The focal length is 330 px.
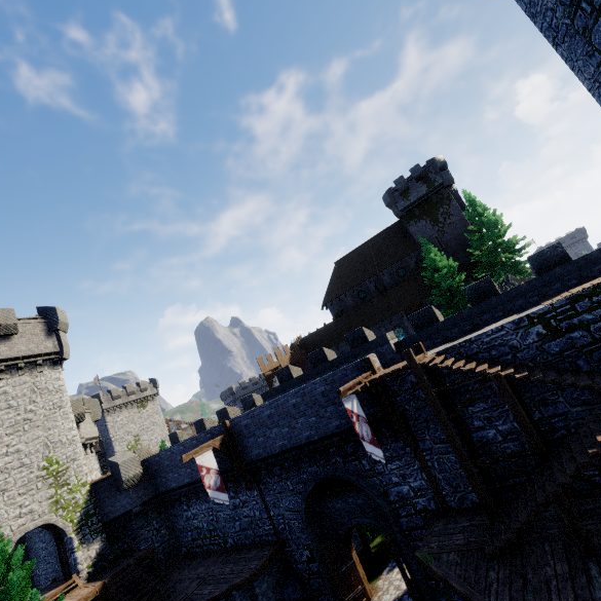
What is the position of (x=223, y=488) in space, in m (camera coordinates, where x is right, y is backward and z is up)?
(-3.93, -16.91, -9.67)

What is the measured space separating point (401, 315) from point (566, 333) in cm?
2731

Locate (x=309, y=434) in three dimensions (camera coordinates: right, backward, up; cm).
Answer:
(49, -1638, -666)

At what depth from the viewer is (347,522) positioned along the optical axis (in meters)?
16.8

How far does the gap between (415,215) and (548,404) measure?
3272cm

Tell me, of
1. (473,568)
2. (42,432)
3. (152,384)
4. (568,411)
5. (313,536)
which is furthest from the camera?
(152,384)

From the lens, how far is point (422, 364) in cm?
1206

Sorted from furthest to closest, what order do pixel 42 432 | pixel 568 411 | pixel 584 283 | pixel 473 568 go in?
pixel 42 432
pixel 584 283
pixel 568 411
pixel 473 568

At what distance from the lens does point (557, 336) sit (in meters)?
11.4

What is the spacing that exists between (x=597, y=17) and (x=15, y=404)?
3054cm

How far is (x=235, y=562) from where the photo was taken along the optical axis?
1784cm

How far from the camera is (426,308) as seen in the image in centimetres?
1724

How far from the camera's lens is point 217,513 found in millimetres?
20777

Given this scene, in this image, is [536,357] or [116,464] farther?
[116,464]

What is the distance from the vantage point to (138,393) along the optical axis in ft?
194

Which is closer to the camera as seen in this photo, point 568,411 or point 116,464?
point 568,411

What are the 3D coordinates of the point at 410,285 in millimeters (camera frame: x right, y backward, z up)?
(13186, -39141, 1862)

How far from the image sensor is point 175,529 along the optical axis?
23.1m

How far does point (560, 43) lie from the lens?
868cm

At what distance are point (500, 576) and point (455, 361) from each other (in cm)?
656

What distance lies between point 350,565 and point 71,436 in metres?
19.3

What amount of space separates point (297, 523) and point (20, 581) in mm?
11680

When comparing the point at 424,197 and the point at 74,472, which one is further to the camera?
the point at 424,197
